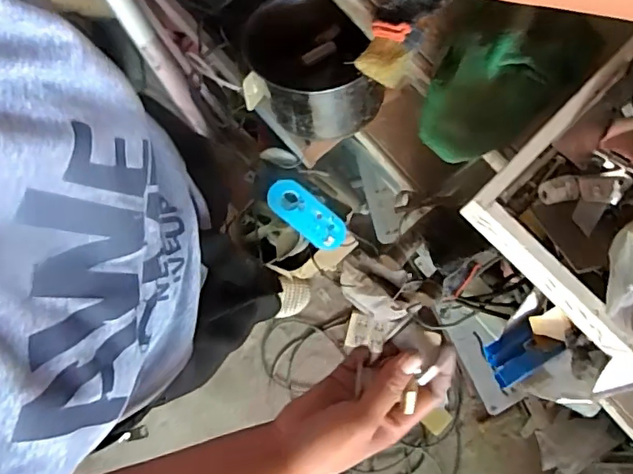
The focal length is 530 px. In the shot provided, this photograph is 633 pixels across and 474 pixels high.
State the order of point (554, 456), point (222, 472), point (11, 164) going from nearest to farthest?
1. point (11, 164)
2. point (222, 472)
3. point (554, 456)

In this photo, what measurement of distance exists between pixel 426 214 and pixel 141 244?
472mm

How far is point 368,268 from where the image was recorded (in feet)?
4.270

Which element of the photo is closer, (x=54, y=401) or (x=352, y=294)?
(x=54, y=401)

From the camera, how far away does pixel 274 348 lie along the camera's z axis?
1.367 m

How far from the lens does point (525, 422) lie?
1278 millimetres

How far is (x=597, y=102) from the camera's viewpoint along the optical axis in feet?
1.378

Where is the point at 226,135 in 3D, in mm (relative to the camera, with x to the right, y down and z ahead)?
(-197, -232, 1213)

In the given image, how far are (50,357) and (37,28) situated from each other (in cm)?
14.3

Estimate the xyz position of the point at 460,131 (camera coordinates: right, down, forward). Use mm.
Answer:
(136, -100, 484)

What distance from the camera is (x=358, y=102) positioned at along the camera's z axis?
2.335 ft

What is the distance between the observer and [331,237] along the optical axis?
1.136 metres

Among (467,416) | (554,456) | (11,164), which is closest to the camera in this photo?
(11,164)

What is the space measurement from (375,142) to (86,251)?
700 mm

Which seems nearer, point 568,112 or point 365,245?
point 568,112

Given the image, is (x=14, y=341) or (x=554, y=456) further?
(x=554, y=456)

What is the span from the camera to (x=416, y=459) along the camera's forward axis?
4.362ft

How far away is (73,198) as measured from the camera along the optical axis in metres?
0.256

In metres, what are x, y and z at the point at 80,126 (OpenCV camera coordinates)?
(-0.102, -0.050, 0.245)

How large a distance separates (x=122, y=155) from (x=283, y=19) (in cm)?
56.0

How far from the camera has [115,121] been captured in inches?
10.77

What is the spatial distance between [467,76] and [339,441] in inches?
12.59

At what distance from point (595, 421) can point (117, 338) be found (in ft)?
3.829
